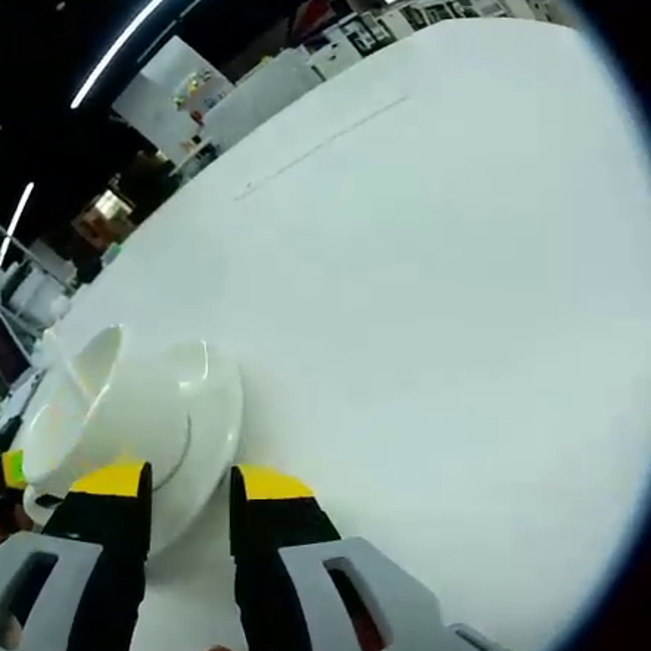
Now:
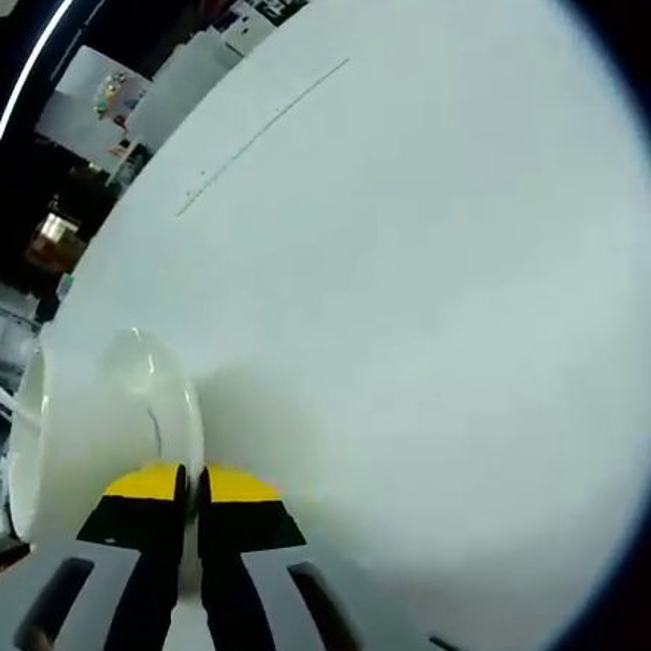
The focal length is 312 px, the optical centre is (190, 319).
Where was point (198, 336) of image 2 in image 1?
[224, 293]
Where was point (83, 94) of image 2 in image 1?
[166, 83]
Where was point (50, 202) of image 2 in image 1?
[111, 179]
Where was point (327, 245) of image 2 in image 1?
[343, 233]
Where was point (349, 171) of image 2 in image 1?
[375, 184]
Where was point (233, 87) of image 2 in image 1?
[306, 107]
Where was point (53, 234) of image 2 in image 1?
[106, 211]
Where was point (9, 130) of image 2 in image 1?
[86, 101]
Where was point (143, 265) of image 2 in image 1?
[191, 241]
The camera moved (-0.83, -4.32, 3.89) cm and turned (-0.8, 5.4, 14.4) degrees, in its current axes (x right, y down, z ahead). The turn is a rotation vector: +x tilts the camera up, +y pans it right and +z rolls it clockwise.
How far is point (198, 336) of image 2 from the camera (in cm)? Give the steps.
Match in image 1: (224, 293)
Lens distortion: small
With the camera's turn undone = (224, 293) rotated by (0.8, -5.4, -14.4) degrees = (187, 285)
Parallax in y = 285 - 336 = -51 px
Pixels from centre = 285 - 319 = -34 px
Depth = (focal length · move down - pixels from centre · move ahead) / parallax = (312 · (-4.32) - (-34) · 3.89) / (-51) = (-1347.84 - (-132.26)) / (-51) = -1215.58 / (-51) = 23.8 cm
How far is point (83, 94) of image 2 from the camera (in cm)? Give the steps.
Match in image 1: (166, 83)
Lens distortion: too large to triangulate
Depth by eye ≈ 303.3 cm
